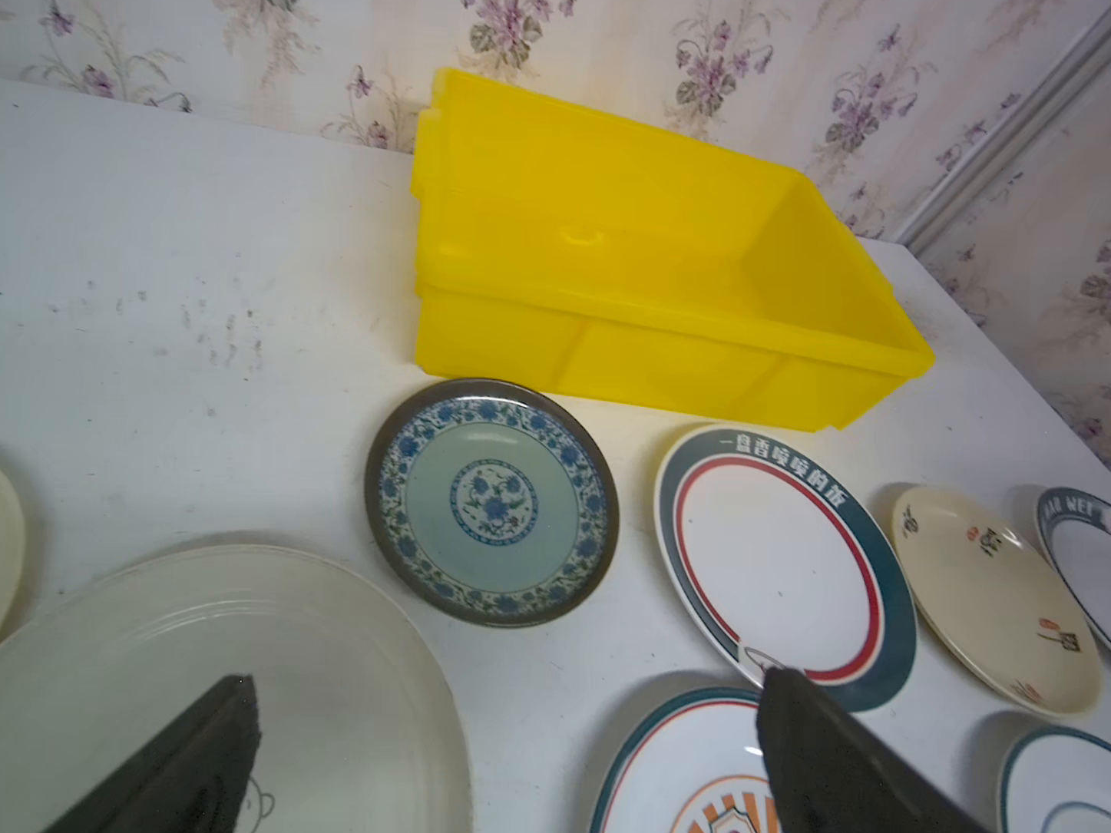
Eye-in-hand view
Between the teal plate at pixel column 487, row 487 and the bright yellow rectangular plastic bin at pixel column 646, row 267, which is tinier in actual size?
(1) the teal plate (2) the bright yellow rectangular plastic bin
(1) the teal plate
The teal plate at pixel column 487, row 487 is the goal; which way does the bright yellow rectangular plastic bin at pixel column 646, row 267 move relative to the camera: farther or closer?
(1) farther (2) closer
(2) closer
